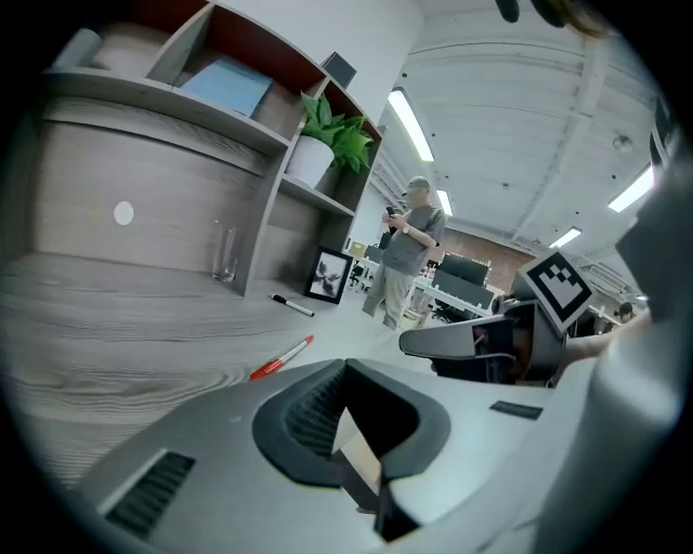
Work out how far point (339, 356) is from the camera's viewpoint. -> 26.2 cm
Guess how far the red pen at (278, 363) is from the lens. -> 19.1 cm
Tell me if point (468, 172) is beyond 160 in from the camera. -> no
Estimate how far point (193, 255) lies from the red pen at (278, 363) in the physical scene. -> 34.8 cm
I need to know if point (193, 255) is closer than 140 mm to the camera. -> no
